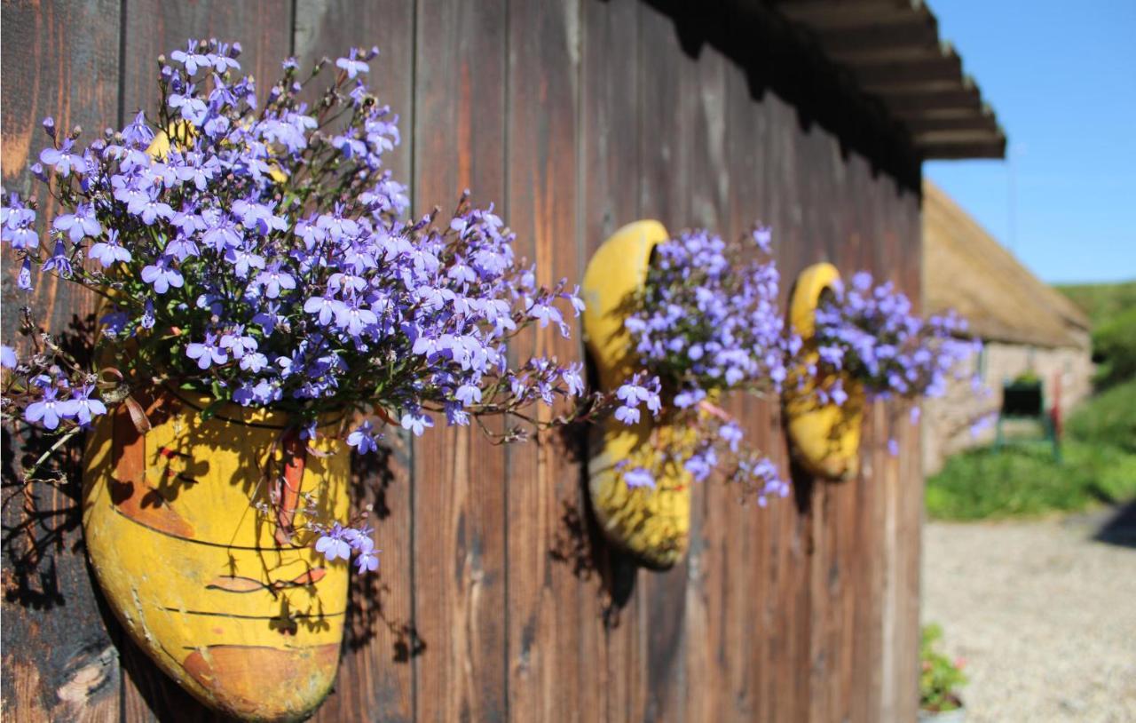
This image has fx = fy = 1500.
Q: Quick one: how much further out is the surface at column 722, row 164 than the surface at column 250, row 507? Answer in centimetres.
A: roughly 46.7cm
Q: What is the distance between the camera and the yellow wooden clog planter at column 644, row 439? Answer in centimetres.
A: roughly 130.6cm
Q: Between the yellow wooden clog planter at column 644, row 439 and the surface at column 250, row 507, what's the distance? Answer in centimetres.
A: roughly 38.9cm
